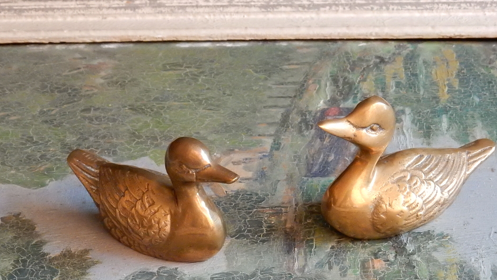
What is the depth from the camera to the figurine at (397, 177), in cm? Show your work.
Edge pixels: (322, 214), (494, 143)
Actual size across the view ~ 8.5 cm
Size in the image = sqrt((494 - 322)**2 + (214 - 143)**2) = 186 px
Focal length ~ 1060 px
Depth = focal length * actual size / size in the image = 1060 * 8.5 / 186 = 48.4 cm
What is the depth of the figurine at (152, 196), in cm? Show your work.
Edge pixels: (75, 175), (239, 175)
Actual size across the view ~ 7.4 cm
Size in the image = 239 - 75 = 164 px
Depth = focal length * actual size / size in the image = 1060 * 7.4 / 164 = 47.8 cm
